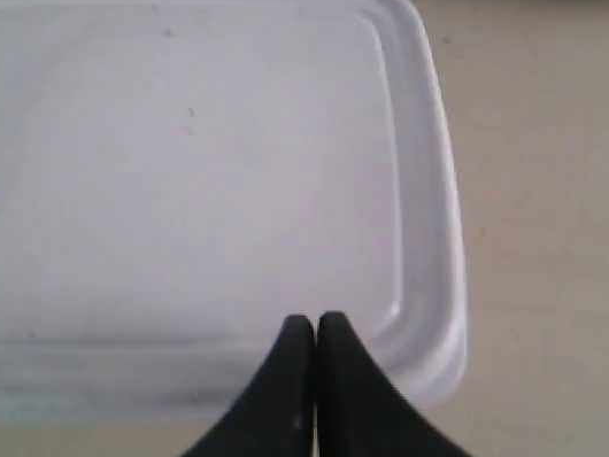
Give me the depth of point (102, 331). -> about 20.2 cm
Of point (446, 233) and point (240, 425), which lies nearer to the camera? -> point (240, 425)
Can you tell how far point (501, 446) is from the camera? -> about 18.7 cm
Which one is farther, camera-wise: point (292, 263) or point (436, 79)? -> point (436, 79)
